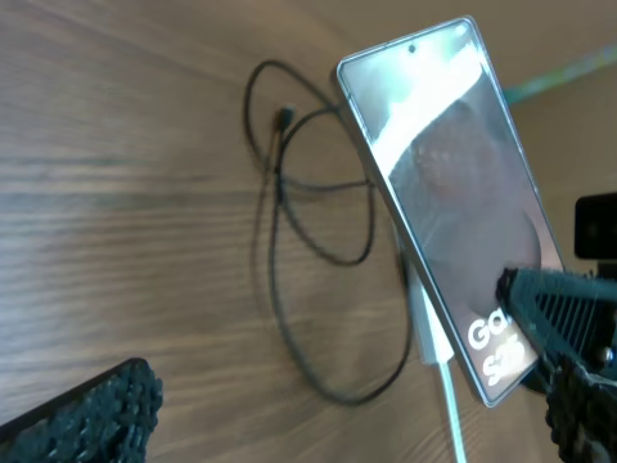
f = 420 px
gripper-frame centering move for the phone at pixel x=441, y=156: 3.7 cm to the right, 2.1 cm up
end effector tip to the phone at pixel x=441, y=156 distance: 11.7 cm
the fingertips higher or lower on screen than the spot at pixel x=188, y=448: higher
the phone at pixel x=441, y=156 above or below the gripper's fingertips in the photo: above
